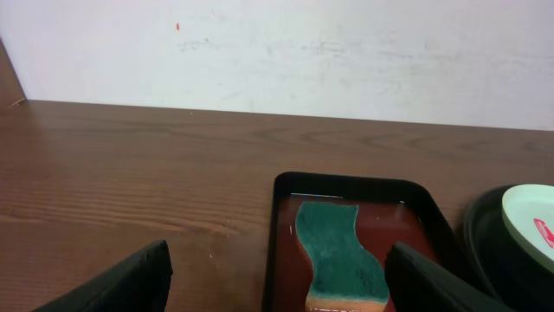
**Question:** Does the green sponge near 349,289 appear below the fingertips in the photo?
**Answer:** yes

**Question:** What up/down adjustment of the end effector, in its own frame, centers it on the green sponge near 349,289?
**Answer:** down 13.0 centimetres

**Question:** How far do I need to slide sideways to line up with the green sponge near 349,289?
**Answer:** right 5.9 centimetres

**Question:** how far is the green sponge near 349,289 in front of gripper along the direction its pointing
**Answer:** approximately 9.1 centimetres

